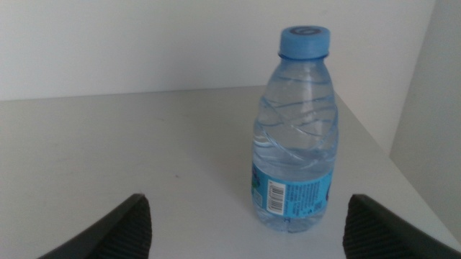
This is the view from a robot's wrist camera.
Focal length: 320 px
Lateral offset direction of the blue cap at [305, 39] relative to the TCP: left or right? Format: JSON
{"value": "right"}
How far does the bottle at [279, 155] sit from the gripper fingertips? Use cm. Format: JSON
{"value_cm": 12.1}
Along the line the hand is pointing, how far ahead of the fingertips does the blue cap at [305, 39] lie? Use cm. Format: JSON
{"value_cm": 11.6}
